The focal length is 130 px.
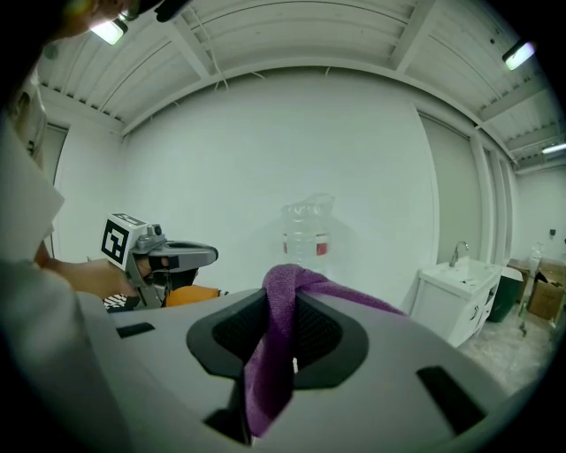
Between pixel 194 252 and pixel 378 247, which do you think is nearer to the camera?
pixel 194 252

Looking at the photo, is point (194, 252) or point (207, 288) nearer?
point (194, 252)

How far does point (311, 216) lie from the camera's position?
646 millimetres

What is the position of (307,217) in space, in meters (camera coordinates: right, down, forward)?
(0.111, -0.038, 0.651)

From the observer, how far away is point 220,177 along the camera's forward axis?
3.503ft

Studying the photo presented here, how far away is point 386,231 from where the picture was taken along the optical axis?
93.5 centimetres

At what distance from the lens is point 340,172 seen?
3.213 ft

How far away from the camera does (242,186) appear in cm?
104.5

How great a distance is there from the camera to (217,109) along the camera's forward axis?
3.607ft

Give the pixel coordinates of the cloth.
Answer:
(272, 363)

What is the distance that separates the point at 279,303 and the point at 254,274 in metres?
1.017

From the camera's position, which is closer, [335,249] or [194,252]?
[194,252]

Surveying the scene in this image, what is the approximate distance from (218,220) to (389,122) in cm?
189.9

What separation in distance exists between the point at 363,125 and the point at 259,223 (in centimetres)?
130.1

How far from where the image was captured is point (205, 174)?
1085 mm

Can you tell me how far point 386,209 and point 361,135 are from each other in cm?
68.6

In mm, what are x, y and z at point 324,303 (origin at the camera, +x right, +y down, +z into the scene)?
(25, 51, 78)

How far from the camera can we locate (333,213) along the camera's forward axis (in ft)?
3.204
